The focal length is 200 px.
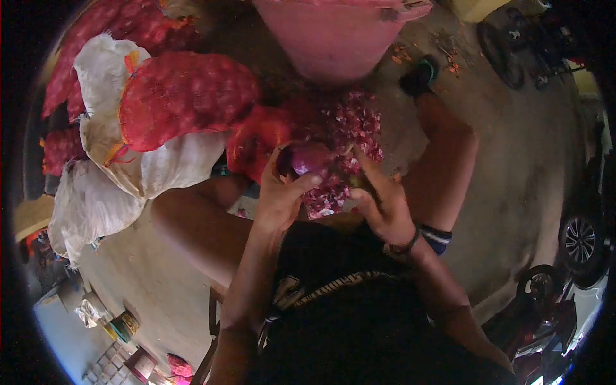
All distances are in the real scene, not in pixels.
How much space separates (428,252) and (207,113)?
58.3 cm

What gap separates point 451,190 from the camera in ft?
1.38

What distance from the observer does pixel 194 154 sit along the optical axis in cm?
59.9

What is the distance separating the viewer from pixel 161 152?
44.6 cm

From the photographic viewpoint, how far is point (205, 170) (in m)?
0.70

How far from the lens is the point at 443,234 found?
360 mm

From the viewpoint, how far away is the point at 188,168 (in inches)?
23.74

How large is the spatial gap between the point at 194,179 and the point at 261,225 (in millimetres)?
565

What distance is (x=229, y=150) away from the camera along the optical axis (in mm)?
597

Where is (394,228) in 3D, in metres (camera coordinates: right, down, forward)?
(0.106, 0.041, 0.252)

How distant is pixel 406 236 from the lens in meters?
0.26

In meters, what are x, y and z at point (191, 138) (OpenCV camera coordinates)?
(-0.421, -0.203, 0.551)

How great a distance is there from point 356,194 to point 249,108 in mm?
475

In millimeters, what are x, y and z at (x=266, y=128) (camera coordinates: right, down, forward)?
(-127, -178, 477)

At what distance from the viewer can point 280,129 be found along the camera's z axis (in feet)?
1.66
